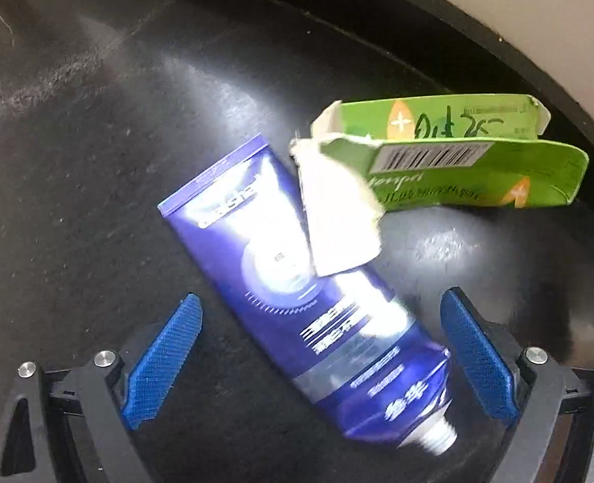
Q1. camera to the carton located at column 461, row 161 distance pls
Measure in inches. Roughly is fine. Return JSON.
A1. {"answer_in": 4}

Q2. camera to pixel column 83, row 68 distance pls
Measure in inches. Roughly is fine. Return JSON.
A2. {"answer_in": 5}

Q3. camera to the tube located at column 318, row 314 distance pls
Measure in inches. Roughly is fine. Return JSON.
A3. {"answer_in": 4}

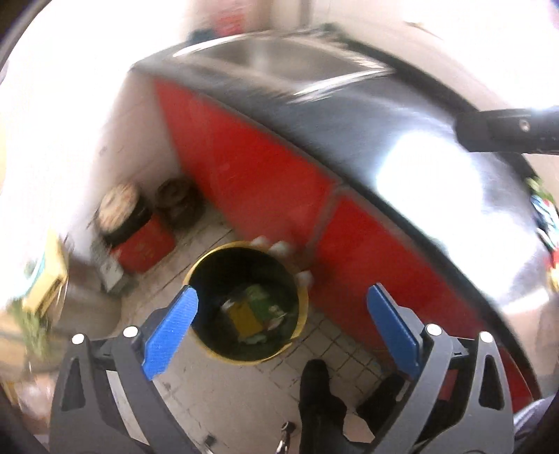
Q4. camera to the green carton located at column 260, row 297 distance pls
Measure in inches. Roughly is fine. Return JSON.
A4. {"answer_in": 23}

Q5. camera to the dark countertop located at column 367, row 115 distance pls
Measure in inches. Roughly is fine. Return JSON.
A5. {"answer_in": 10}

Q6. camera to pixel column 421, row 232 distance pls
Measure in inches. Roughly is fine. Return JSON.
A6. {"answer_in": 7}

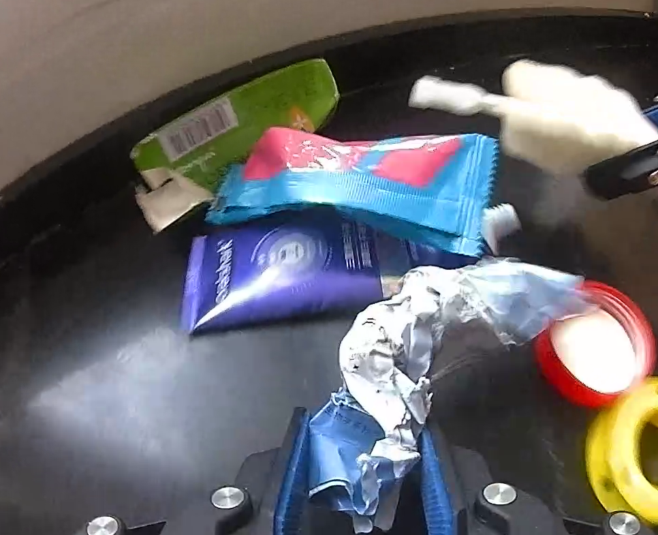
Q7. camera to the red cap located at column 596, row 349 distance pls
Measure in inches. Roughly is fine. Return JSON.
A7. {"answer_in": 5}

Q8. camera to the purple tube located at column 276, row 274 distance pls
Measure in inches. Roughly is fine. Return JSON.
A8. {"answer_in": 7}

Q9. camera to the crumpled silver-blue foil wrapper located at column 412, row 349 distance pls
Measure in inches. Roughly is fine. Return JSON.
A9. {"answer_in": 4}

